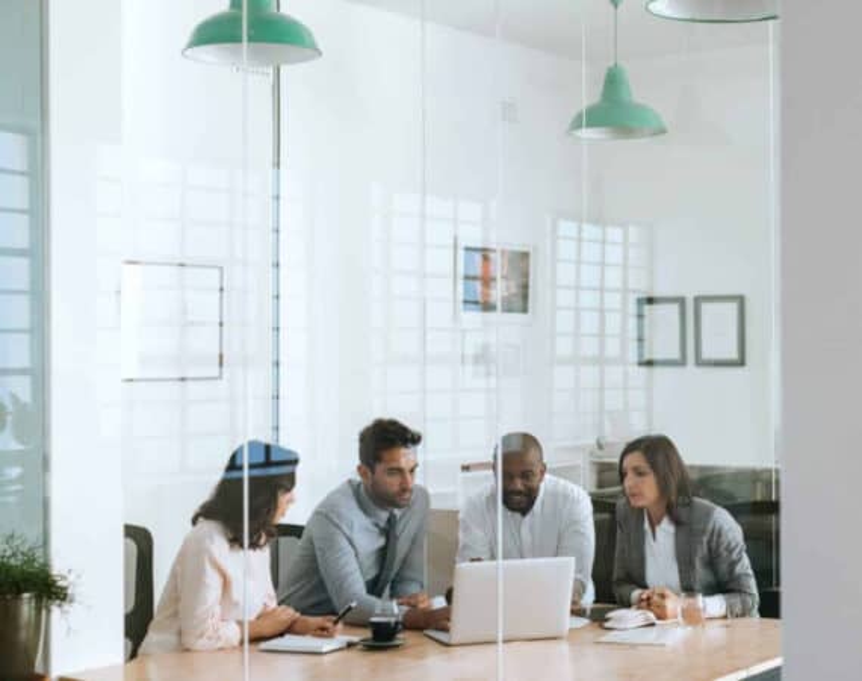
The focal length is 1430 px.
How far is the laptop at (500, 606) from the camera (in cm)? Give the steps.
Edge pixels: (425, 632), (569, 622)
Physical size ≈ 29.3 cm
Size in the image = √((569 - 425)² + (632 - 622)²) = 144 px
Distance from the camera = focal length · physical size / size in the image = 1430 · 29.3 / 144 = 291.0 cm
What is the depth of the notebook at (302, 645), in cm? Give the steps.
Edge pixels: (259, 643), (355, 643)
Physical size ≈ 22.3 cm
Size in the image = 355 - 259 = 96 px
Distance from the camera = focal length · physical size / size in the image = 1430 · 22.3 / 96 = 332.2 cm
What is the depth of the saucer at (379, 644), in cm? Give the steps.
Edge pixels: (359, 643), (403, 643)
Physical size ≈ 9.8 cm
Size in the image = 403 - 359 = 44 px
Distance from the camera = focal length · physical size / size in the image = 1430 · 9.8 / 44 = 318.5 cm
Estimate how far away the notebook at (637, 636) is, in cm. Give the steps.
Edge pixels: (603, 634), (686, 634)
Physical size ≈ 15.5 cm
Size in the image = 686 - 603 = 83 px
Distance from the camera = focal length · physical size / size in the image = 1430 · 15.5 / 83 = 267.0 cm
